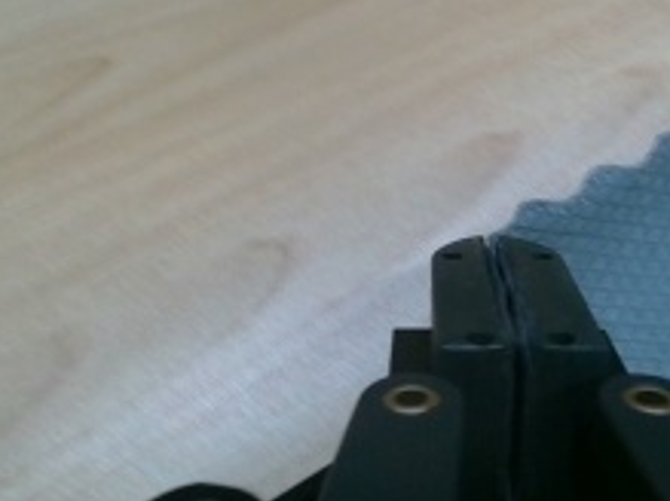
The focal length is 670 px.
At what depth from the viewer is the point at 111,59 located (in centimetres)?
15.7

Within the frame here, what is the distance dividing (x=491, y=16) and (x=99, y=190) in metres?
0.092

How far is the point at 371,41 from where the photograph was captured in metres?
0.149

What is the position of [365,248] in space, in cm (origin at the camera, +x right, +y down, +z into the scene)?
(0.6, 0.0, 12.7)

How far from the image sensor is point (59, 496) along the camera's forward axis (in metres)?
0.116

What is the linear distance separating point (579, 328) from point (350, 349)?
0.051 metres

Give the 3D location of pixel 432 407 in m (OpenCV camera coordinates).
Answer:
(0.010, 0.017, 0.069)

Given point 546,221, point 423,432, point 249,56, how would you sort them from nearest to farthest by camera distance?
1. point 423,432
2. point 546,221
3. point 249,56

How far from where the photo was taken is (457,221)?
12.6 centimetres

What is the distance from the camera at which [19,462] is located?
4.70 inches

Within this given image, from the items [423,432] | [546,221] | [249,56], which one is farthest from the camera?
[249,56]

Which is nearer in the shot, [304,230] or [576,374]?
[576,374]

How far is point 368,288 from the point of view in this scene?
0.123 metres

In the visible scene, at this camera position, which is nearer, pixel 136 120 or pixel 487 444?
pixel 487 444

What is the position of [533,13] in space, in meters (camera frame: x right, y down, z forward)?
(0.045, -0.054, 0.146)

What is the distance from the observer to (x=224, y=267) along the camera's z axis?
0.130m

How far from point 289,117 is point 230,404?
0.200ft

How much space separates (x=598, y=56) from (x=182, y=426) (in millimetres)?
112

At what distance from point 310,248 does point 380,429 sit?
0.065m

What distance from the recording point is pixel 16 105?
15.5cm

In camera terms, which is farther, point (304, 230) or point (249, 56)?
point (249, 56)

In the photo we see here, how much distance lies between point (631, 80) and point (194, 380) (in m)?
0.106

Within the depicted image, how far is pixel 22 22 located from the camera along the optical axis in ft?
0.546
